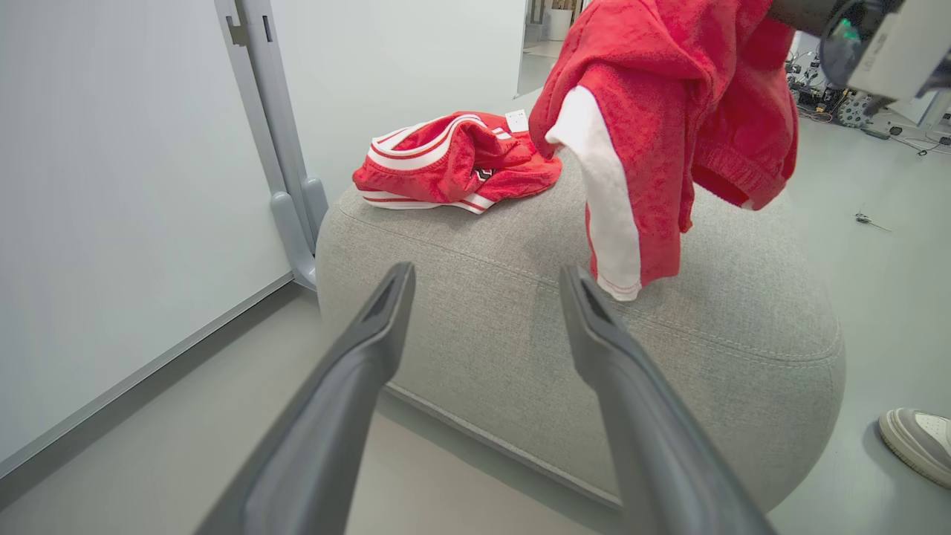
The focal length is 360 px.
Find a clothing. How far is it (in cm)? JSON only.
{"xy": [454, 160], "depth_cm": 31.8}
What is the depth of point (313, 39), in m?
0.59
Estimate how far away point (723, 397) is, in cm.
27.0
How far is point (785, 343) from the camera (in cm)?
26.7
